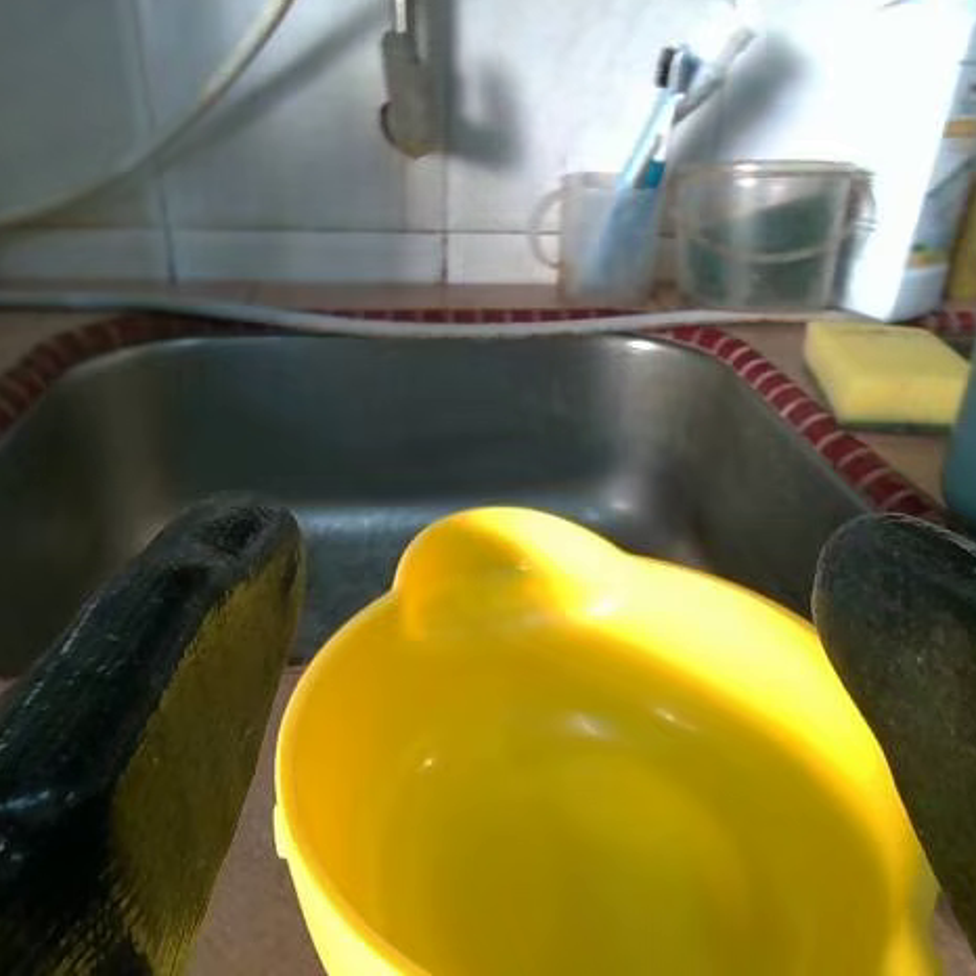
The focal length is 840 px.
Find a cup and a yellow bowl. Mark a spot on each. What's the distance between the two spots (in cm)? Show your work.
Cup: at (604, 262), depth ≈ 56.4 cm
Yellow bowl: at (570, 757), depth ≈ 18.3 cm
Difference across the image ≈ 20.8 cm
Depth difference = 56.4 - 18.3 = 38.1 cm
Distance = sqrt(difference across the image^2 + depth difference^2) = sqrt(20.8^2 + 38.1^2) = 43.4 cm
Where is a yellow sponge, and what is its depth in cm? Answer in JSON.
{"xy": [886, 378], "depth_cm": 41.5}
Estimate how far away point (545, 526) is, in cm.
20.5
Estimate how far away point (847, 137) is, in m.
0.563
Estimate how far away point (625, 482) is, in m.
0.596
